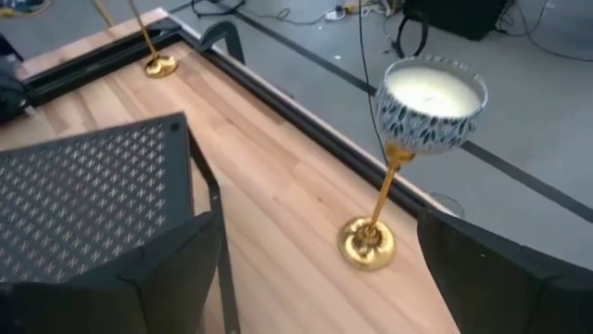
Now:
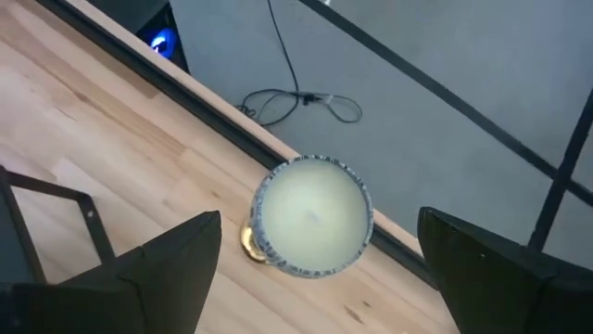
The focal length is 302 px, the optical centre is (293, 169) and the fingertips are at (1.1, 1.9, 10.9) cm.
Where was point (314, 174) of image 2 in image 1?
[428, 78]
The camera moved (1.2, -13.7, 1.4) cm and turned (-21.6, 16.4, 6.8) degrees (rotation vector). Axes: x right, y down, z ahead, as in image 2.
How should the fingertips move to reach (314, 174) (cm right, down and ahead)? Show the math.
Same point in image 1: (428, 78)
Lens distortion: small
With the camera's turn undone = (428, 78) rotated by (21.6, -16.4, -6.8) degrees = (331, -68)
Parallax in y = -68 - 174 = -242 px
Pixels from centre = -68 - 169 = -237 px
Depth = (focal length * move down - pixels from centre * move ahead) / parallax = (302 * (-13.7) - (-237) * 1.4) / (-242) = (-4137.4 - (-331.8)) / (-242) = -3805.6 / (-242) = 15.7 cm
Right of the camera = (x - centre x) * depth / focal length = (314 - 293) * 15.7 / 302 = 1.1 cm
Down from the camera = (y - centre y) * depth / focal length = (174 - 169) * 15.7 / 302 = 0.3 cm
Offset = (right, down, depth) - fingertips = (1.1, 0.3, 15.7) - (1.1, 1.9, 10.9) = (0.0, -1.6, 4.8) cm
If I closed now, would that point be between the fingertips? no
